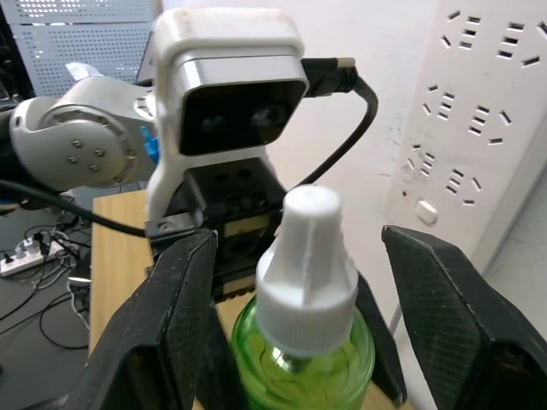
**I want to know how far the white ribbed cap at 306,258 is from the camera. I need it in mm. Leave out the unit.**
81

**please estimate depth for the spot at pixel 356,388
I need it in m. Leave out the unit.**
0.098

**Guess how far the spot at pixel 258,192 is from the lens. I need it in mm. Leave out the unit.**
142

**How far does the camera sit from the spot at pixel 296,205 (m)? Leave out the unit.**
0.080

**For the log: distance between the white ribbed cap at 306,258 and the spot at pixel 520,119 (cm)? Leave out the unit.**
14.8

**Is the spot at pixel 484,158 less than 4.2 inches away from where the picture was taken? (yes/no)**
No

